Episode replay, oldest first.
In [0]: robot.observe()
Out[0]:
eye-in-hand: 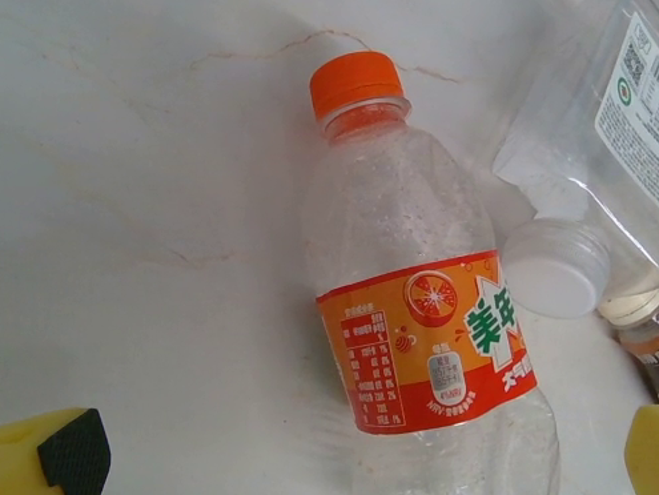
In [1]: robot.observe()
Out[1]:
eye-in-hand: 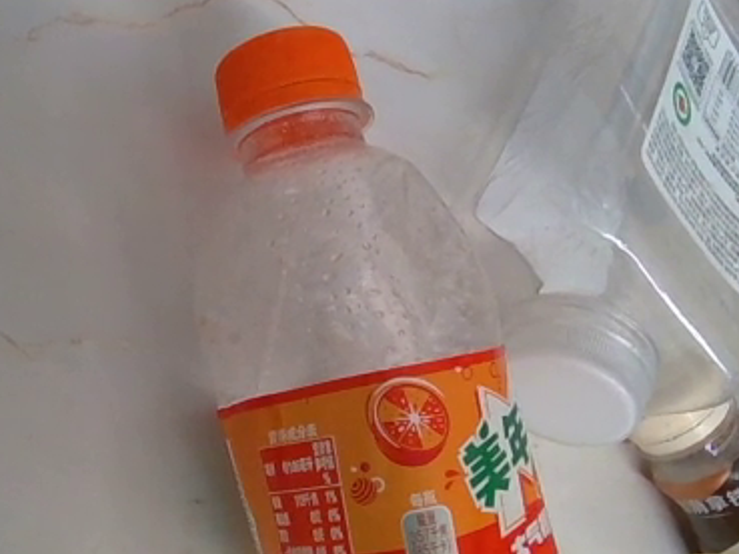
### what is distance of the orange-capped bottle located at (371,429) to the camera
About 0.131 m.

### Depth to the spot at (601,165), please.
About 0.206 m.

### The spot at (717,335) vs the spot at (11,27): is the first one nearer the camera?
No.

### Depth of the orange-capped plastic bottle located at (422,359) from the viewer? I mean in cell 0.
About 0.133 m.

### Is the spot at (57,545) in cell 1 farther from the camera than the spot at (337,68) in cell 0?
No.

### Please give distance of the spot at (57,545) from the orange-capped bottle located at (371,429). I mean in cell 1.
About 0.063 m.

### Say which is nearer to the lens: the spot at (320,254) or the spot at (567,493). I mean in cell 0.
The spot at (320,254).

